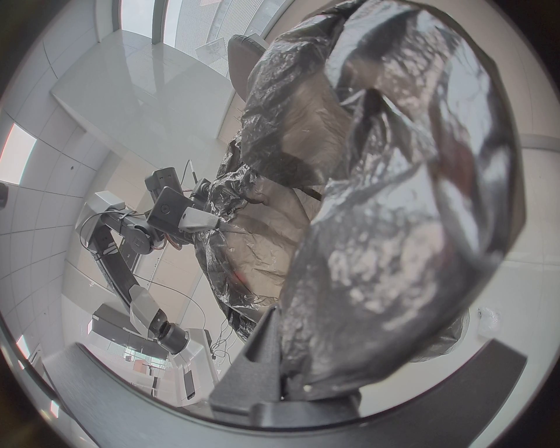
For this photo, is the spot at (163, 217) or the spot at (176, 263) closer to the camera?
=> the spot at (163, 217)
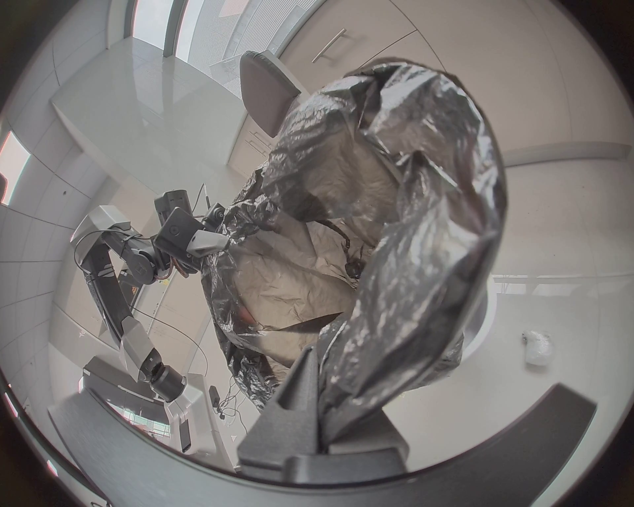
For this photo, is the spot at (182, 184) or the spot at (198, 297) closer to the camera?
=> the spot at (182, 184)
